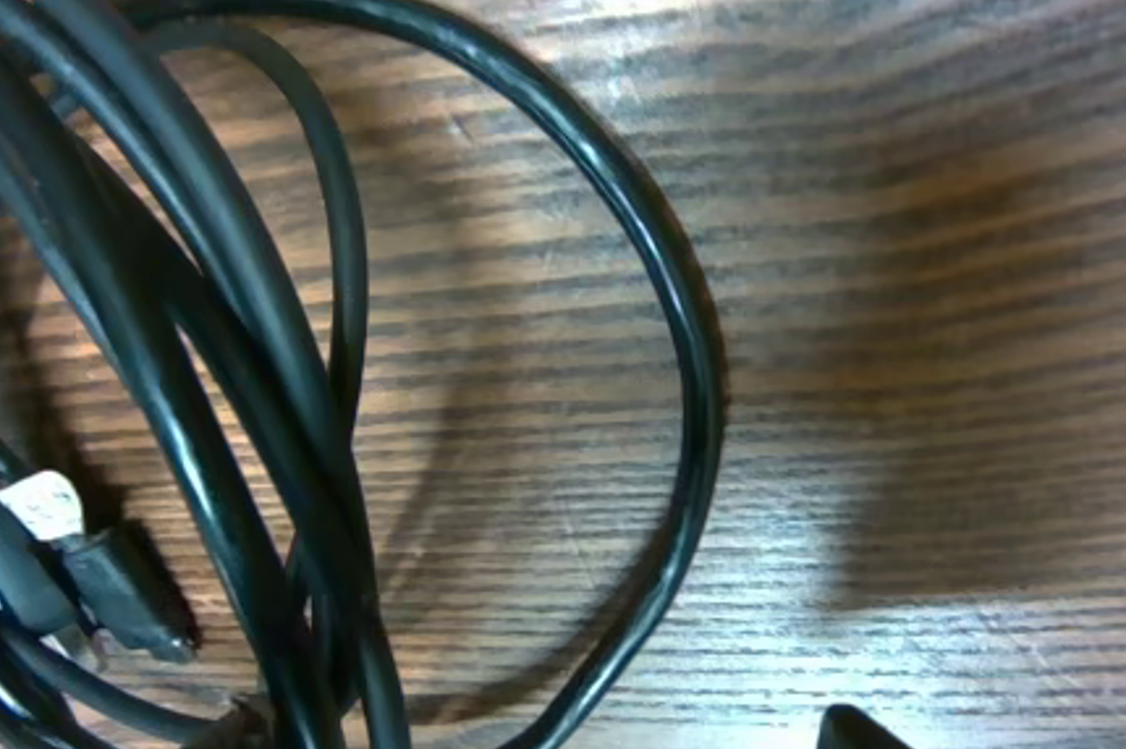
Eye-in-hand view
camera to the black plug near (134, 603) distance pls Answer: 133 millimetres
